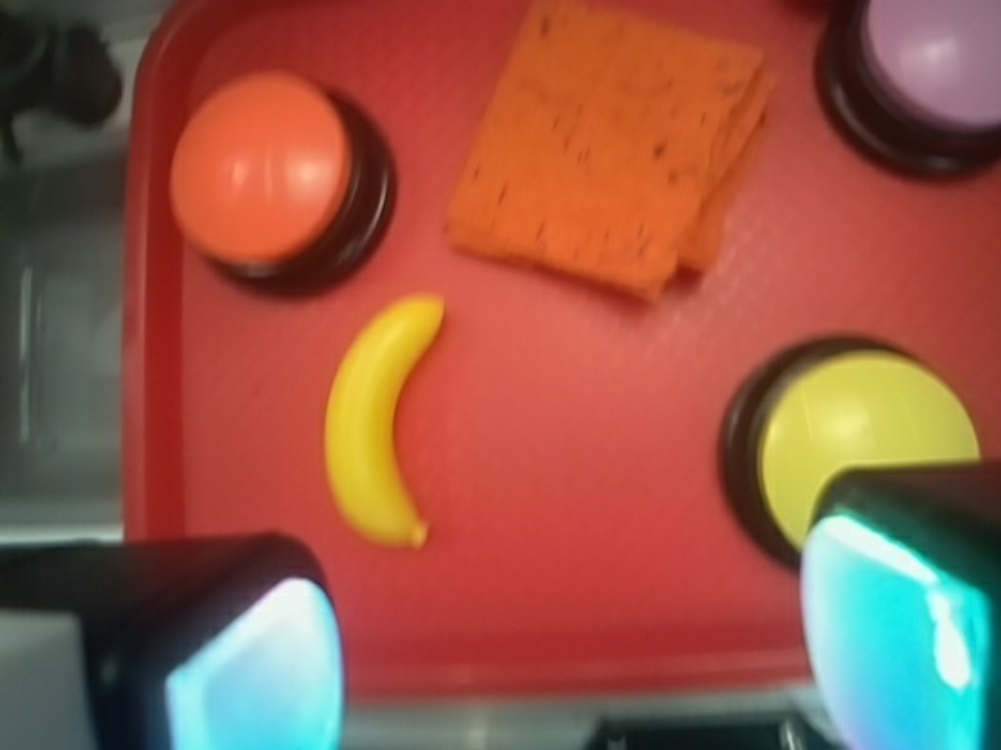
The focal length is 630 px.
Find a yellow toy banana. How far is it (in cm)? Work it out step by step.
Pixel: (377, 507)
Edge pixels: (371, 540), (389, 305)
Size in the image = sqrt((389 - 371)^2 + (540 - 305)^2) = 236 px
Actual size ≈ 8.6 cm
Distance from the camera = focal length * actual size / size in the image = 630 * 8.6 / 236 = 23.0 cm
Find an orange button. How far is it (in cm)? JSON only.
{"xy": [259, 177], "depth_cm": 22.7}
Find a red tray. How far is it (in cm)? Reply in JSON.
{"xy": [589, 561], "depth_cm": 23.2}
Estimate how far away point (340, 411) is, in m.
0.222
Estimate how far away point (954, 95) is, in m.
0.210
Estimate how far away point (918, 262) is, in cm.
23.7
